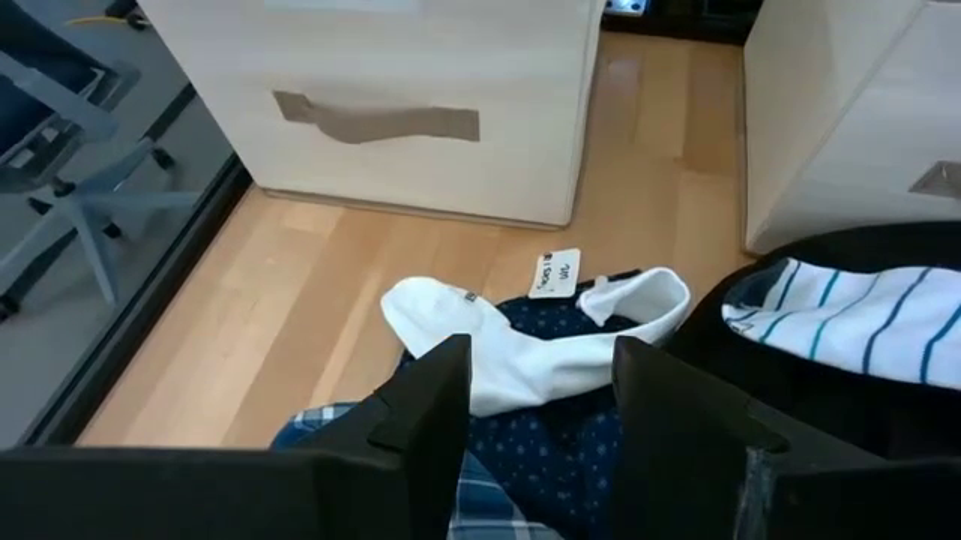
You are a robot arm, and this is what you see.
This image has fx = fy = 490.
Q1. Identify the one closer to the camera: the white sock at column 865, row 323 or the white garment at column 532, row 369.
A1. The white sock.

Q2. What's the as-the-crow-flies distance from the white sock at column 865, row 323 to the navy dotted cloth at column 545, row 447?
A2. 0.164 metres.

Q3. depth of the navy dotted cloth
A3. 0.270 metres.

Q4. How far is the black garment at column 892, row 417 from me, looking through this camera?
A4. 0.193 metres.

Q5. How far away from the viewer does the white tag at column 559, row 263 sit?
A5. 0.380 metres.

Q6. Measure the width of the white tag at column 559, row 263 from the image.
A6. 0.032 metres.

